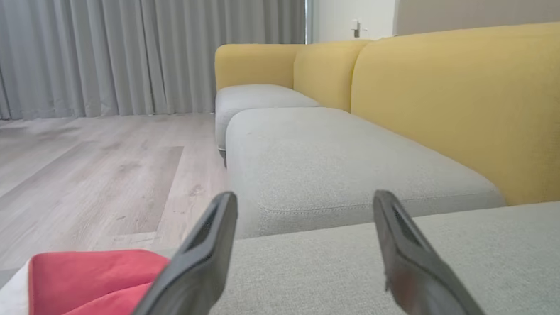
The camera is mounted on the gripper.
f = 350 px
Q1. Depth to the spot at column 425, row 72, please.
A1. The depth is 106.8 centimeters.

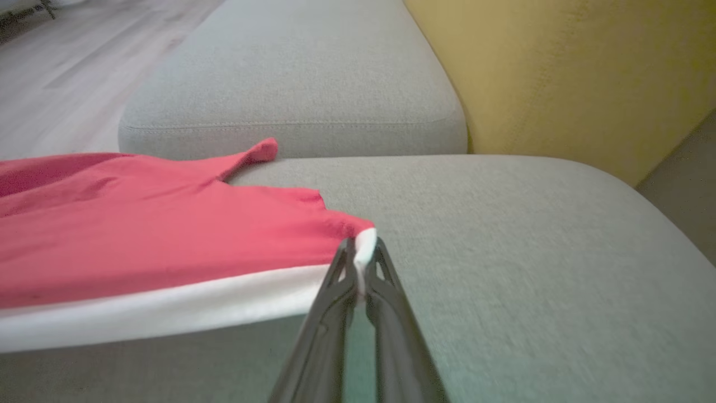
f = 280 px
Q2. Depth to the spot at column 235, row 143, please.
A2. The depth is 39.3 centimeters.

